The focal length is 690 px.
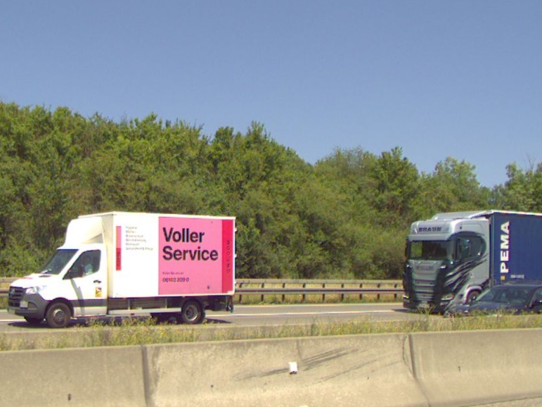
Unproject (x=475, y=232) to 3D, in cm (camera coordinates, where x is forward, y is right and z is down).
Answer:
(2980, 796, 119)

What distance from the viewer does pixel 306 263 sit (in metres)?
49.9

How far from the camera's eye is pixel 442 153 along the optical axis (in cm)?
8361

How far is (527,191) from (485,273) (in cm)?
4811

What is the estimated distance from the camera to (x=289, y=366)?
6.91 m

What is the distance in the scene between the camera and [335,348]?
7.39 meters

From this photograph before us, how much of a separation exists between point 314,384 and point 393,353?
1307 millimetres

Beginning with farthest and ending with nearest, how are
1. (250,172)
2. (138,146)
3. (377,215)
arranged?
(377,215) → (250,172) → (138,146)

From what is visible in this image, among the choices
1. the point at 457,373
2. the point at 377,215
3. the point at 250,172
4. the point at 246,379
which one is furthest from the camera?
the point at 377,215

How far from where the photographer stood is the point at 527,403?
8.33m

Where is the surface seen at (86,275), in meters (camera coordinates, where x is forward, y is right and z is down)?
(18.49, -5.06, 1.89)

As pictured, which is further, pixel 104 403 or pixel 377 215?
pixel 377 215

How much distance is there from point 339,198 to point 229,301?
4162 centimetres

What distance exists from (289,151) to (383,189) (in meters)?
8.98

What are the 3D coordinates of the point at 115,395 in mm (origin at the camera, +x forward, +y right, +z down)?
(5576, -1288, 1538)

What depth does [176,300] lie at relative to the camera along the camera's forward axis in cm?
2046

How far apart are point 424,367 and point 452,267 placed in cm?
2133

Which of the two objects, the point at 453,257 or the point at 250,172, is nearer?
the point at 453,257

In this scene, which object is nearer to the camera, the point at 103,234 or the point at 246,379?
the point at 246,379

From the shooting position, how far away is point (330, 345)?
7.36 m

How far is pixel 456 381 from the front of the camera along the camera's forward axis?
8.41 metres

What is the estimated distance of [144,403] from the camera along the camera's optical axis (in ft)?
18.6

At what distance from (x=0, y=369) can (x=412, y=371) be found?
4.80 m
